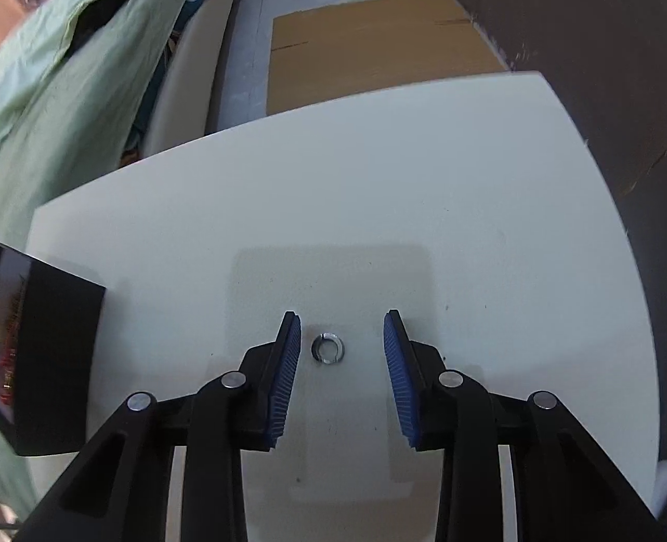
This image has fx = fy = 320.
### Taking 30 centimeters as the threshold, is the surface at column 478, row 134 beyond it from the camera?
No

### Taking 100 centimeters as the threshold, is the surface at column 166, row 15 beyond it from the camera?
No

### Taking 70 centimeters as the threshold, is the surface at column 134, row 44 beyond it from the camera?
No

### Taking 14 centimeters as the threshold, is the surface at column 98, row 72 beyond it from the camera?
Yes

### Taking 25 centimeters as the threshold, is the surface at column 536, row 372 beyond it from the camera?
No

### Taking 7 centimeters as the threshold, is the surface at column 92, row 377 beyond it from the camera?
Yes

